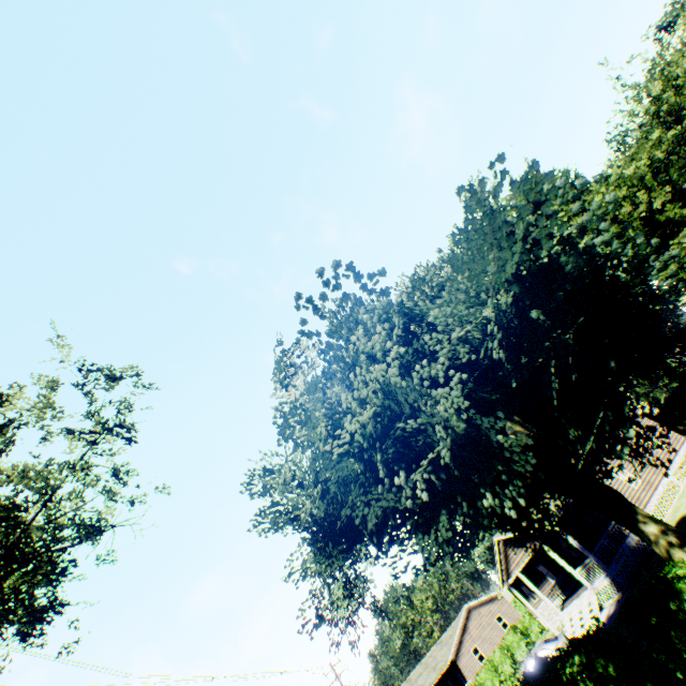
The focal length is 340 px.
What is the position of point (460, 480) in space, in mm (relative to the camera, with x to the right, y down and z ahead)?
(2398, 2814, 7008)

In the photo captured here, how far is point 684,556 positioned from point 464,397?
626cm

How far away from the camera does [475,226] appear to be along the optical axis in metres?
6.34

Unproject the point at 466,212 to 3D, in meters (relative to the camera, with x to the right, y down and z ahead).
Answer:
(2.30, -2.42, 6.37)

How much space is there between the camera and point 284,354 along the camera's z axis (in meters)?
11.2

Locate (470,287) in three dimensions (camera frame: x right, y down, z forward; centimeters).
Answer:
(273, -118, 736)

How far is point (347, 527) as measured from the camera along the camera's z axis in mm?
10617

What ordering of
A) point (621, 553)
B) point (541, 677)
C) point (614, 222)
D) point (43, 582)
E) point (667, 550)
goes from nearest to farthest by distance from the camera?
point (667, 550) → point (541, 677) → point (43, 582) → point (621, 553) → point (614, 222)

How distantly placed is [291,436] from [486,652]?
49345mm

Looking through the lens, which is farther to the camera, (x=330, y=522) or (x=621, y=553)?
(x=621, y=553)

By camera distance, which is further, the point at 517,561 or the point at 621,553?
the point at 517,561

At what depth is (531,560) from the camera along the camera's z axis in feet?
105

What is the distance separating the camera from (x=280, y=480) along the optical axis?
11.4 metres

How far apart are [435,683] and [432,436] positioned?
208ft

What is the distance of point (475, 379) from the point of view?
909cm

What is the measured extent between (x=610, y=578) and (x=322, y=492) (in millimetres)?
19858

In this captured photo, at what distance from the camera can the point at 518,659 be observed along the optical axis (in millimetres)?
32562

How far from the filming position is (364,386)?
27.4ft

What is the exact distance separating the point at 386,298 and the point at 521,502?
17.9ft

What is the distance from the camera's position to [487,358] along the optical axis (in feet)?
29.8

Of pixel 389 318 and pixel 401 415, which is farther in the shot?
pixel 389 318

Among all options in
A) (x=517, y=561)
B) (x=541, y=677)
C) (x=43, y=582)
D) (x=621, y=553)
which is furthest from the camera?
(x=517, y=561)

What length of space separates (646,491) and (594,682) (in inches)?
771
